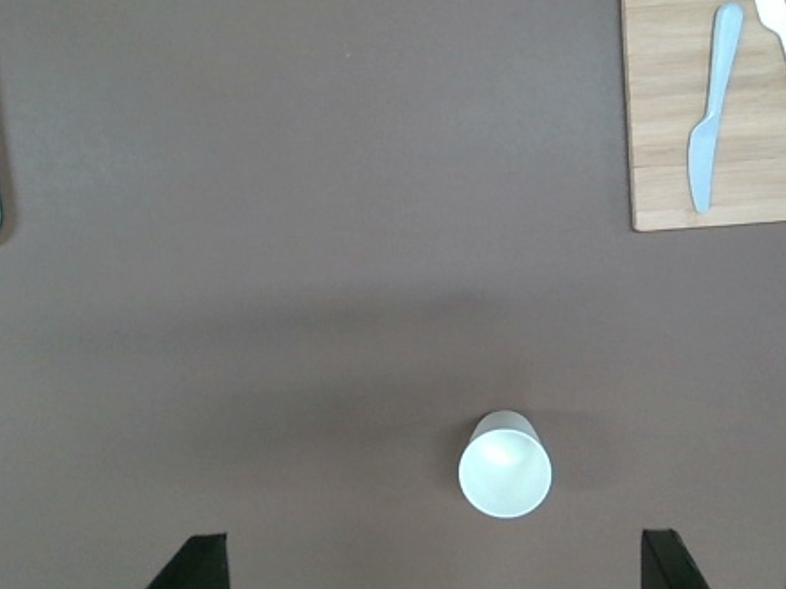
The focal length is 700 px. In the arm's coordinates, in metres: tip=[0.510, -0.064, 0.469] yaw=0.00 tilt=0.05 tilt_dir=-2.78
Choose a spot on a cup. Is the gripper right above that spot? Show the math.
Cup: pixel (506, 470)
Spot straight below the gripper: (490, 283)
Gap right in the image ≈ 0.014 m
Gap up in the image ≈ -0.147 m
Image right, in the arm's axes = (cos(yaw), sin(yaw)) = (cos(0.00), sin(0.00)) = (1.000, 0.000)
Image up, in the arm's axes = (-sin(yaw), cos(yaw)) = (0.000, 1.000)
Move = gap right * image right + gap up * image up = 0.014 * (1.000, 0.000) + (-0.147) * (0.000, 1.000) = (0.014, -0.147) m
New position = tip + move = (0.510, -0.064) + (0.014, -0.147) = (0.524, -0.211) m
Distance to move = sqrt(0.014^2 + (-0.147)^2) = 0.148 m
Lined up (within 0.02 m)? 0.148 >= 0.02, so no
